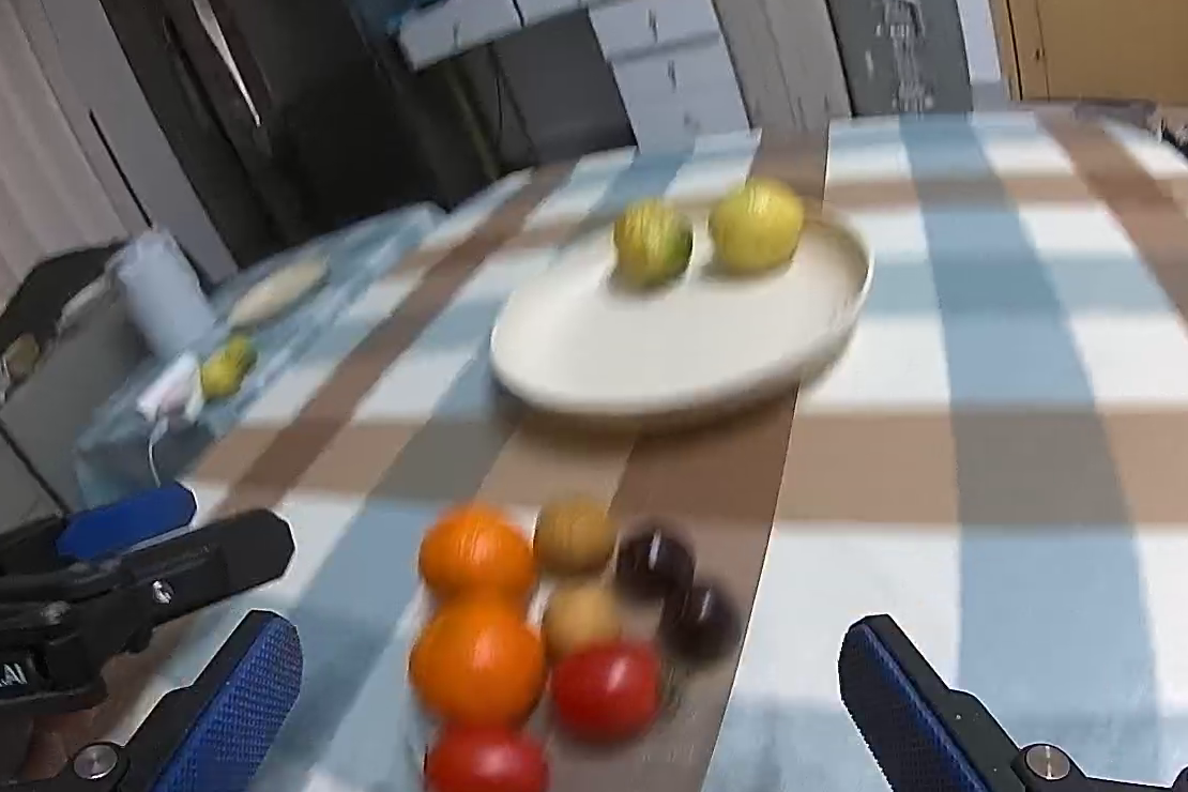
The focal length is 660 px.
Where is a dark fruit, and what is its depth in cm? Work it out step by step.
Pixel: (655, 562)
Opposite edges: (615, 562), (695, 562)
Size in the image = 695 - 615 = 80 px
Actual size ≈ 2.6 cm
Distance from the camera = focal length × actual size / size in the image = 660 × 2.6 / 80 = 21.4 cm
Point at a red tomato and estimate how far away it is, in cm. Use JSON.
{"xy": [483, 770], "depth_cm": 16.3}
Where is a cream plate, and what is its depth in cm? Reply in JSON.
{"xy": [578, 345], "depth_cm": 35.9}
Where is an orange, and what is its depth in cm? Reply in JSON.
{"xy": [476, 664], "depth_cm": 18.4}
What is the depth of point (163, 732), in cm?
7.3
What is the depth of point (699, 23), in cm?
163.0
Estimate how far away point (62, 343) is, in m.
1.10
